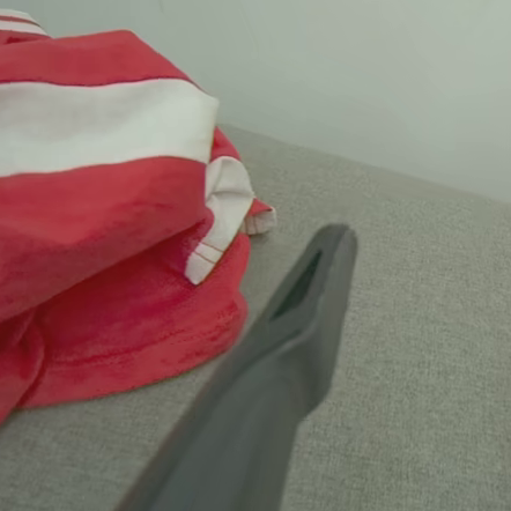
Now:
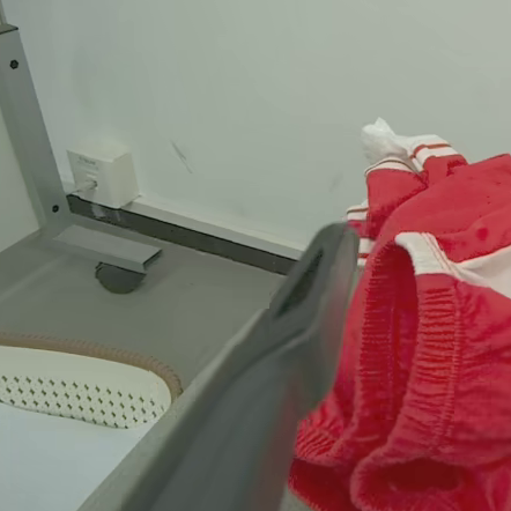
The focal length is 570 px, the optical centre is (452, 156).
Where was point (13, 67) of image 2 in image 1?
out of view
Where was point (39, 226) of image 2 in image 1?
out of view
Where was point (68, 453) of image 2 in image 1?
out of view
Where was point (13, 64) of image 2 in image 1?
out of view
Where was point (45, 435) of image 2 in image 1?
out of view
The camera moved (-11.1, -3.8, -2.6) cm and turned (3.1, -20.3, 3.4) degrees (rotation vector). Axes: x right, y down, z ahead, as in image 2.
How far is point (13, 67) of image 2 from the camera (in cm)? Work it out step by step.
In image 1: out of view, so can't triangulate
Depth by eye ≈ 72.9 cm
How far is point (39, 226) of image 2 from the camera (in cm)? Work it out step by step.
In image 1: out of view, so can't triangulate
Depth by eye ≈ 83.1 cm
